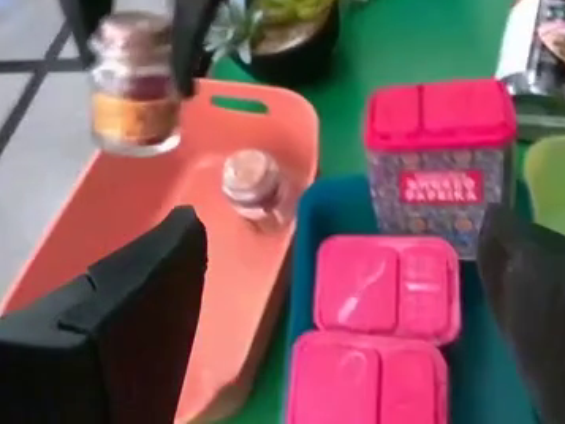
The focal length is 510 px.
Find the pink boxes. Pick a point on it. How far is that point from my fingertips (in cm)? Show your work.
Where the fingertips would meet: pixel (340, 234), depth: about 11.0 cm
Pink boxes: pixel (391, 310), depth: about 22.9 cm
Forward = object depth - fingertip depth = 22.9 - 11.0 = 11.9 cm
Right of the fingertips: about 3.4 cm
Down from the fingertips: about 5.6 cm
Total distance = sqrt(forward^2 + right^2 + down^2) = sqrt(11.9^2 + 3.4^2 + 5.6^2) = 13.6 cm
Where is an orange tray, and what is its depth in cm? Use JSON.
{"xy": [231, 282], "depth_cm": 34.9}
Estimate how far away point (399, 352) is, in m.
0.216
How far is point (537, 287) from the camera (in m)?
0.082
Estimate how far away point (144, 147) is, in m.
0.238
